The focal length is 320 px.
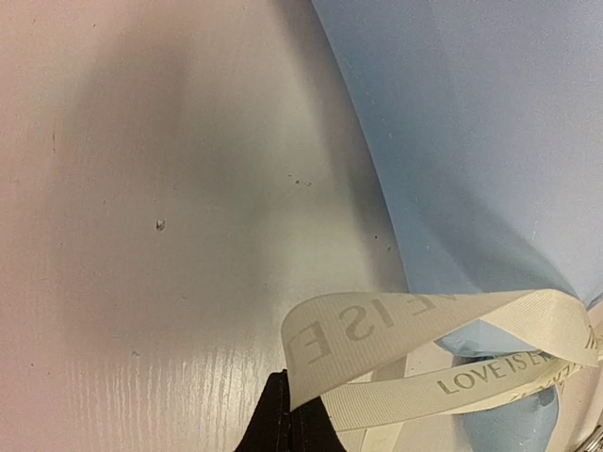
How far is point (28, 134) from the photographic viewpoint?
102mm

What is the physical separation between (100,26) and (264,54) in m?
0.08

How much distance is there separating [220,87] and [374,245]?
10.4cm

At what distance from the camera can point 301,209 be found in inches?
5.61

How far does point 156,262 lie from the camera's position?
0.12 meters

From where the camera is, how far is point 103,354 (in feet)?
0.38

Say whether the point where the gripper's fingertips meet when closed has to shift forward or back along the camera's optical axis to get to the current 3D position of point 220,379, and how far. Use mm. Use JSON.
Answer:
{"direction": "forward", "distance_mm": 37}

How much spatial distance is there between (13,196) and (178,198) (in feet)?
0.25

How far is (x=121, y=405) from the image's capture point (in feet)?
0.38

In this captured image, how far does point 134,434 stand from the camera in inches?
4.59

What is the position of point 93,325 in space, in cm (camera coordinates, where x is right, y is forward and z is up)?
(-8.5, 11.3, -4.5)

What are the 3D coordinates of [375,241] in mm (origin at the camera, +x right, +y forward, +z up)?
(41, 155, -11)

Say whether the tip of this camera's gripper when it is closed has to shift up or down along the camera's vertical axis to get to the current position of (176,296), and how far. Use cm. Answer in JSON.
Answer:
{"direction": "up", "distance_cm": 2.0}

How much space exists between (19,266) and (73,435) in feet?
0.28

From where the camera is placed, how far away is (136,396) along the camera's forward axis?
0.388ft

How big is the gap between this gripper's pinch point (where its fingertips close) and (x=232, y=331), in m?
0.05

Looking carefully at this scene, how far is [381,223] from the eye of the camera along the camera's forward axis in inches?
6.13

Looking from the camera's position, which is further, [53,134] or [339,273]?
[339,273]

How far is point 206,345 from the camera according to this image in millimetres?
129

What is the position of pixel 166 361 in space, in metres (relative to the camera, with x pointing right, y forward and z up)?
(-0.055, 0.123, -0.061)

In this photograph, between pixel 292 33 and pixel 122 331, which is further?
pixel 292 33

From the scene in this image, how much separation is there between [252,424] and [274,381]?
2.0 cm

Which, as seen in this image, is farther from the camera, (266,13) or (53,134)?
(266,13)

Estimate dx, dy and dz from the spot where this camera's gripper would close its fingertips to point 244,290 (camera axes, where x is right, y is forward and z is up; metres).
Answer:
(-0.021, 0.041, 0.022)

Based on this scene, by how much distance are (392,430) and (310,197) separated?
0.489ft
